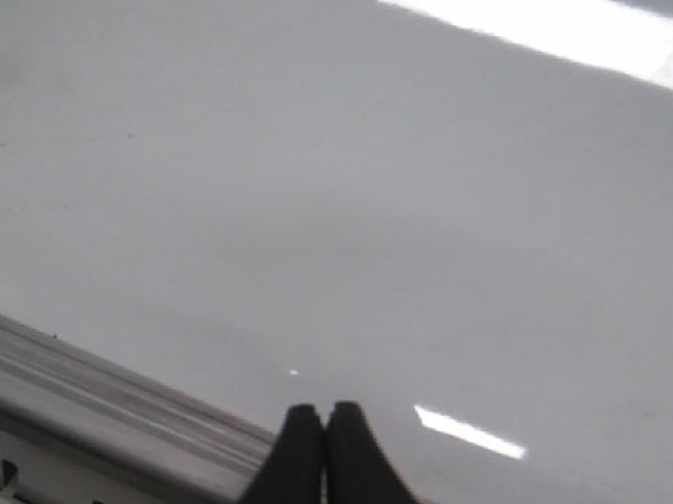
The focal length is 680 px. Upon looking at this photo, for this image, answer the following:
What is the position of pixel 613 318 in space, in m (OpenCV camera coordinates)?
(0.065, 0.016, 0.163)

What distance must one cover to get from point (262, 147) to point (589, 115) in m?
0.080

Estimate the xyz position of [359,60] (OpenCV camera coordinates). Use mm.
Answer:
(6, -48, 174)

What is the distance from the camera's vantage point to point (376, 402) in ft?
0.540

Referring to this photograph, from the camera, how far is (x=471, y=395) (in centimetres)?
16.3

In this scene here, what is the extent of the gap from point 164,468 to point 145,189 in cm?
6.9

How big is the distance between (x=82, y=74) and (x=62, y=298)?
5.8cm

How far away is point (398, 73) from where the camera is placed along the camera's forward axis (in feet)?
0.567

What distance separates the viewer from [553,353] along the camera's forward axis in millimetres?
163

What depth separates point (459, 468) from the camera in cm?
16.2

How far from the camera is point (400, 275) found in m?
0.167

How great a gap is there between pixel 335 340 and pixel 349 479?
7.4cm

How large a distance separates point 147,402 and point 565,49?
13.4cm

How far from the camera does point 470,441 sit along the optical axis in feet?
0.532

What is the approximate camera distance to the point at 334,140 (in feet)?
0.564

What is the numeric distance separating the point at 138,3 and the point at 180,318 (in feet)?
0.270

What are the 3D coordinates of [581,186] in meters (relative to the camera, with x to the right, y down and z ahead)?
(0.059, -0.016, 0.167)

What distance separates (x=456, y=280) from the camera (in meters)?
0.166
